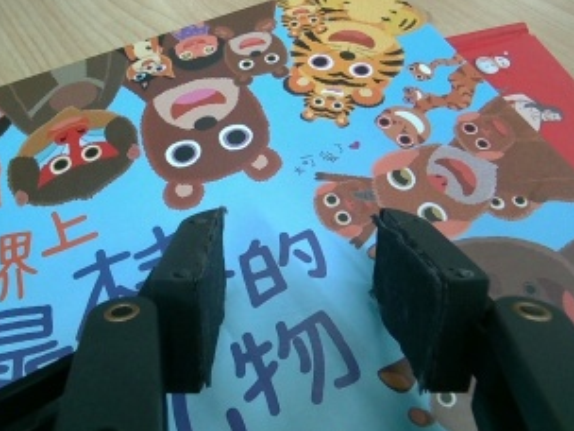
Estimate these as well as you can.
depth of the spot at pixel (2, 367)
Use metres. about 0.102 m
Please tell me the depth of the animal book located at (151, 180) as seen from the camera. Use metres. about 0.130 m
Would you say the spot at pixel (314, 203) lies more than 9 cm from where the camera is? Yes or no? yes
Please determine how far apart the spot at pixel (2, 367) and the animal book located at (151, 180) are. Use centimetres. about 6.6 cm
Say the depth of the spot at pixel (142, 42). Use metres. about 0.164 m
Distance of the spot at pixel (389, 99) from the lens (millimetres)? about 145 mm
